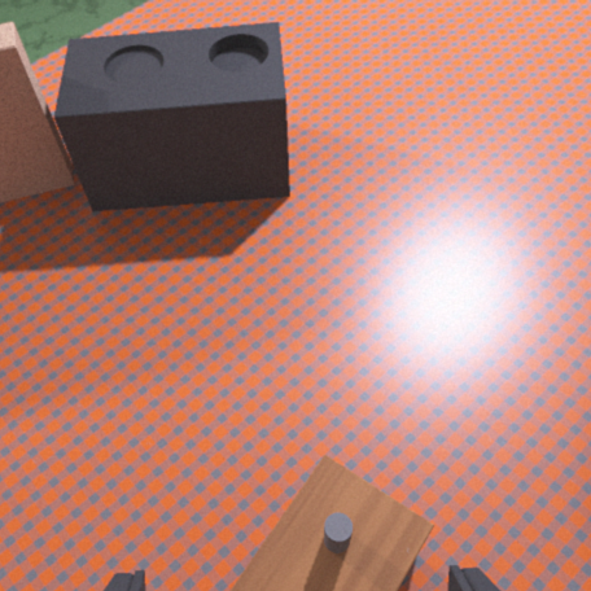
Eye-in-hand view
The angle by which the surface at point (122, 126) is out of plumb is 0 deg.
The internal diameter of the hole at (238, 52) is 3.2 centimeters.
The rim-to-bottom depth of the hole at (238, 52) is 0.8 centimeters.
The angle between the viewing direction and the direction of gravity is 34 deg.
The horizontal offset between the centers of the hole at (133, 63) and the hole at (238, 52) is 5.5 centimeters.
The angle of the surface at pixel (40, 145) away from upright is 0 deg.
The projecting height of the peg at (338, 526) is 1.6 centimeters.
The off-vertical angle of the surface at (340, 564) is 90 deg.
